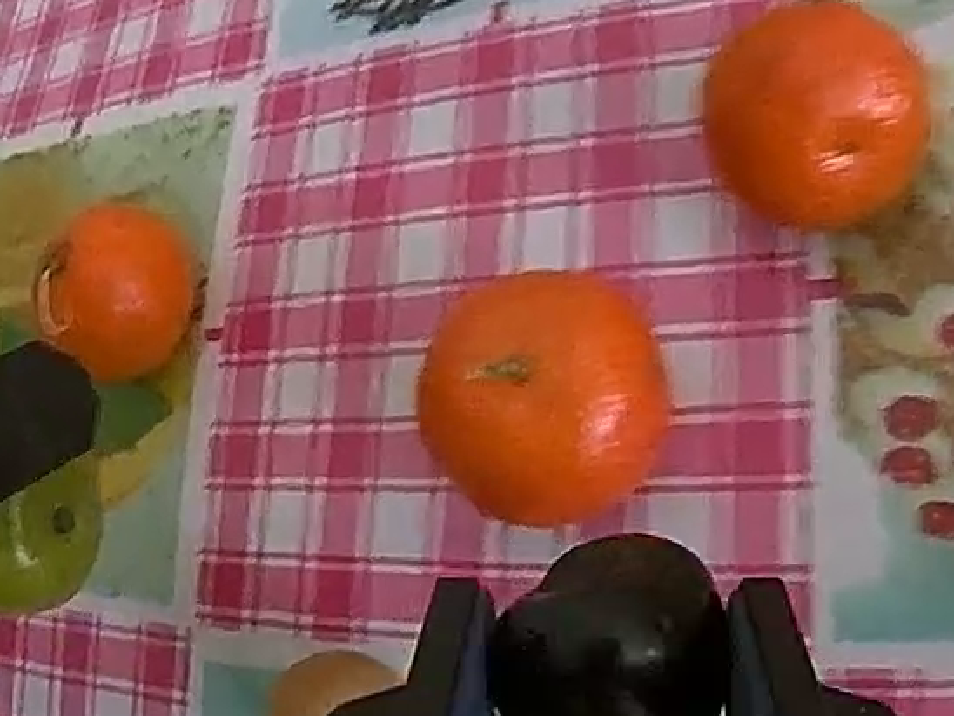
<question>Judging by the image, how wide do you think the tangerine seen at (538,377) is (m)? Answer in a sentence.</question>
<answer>Edge to edge, the tangerine seen at (538,377) spans 0.037 meters.</answer>
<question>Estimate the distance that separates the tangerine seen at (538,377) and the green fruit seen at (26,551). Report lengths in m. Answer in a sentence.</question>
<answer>Going straight from the tangerine seen at (538,377) to the green fruit seen at (26,551) covers 0.081 meters.</answer>
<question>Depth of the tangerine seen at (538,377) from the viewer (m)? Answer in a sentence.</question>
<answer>The distance between the camera and the tangerine seen at (538,377) comes out to 0.150 meters.</answer>
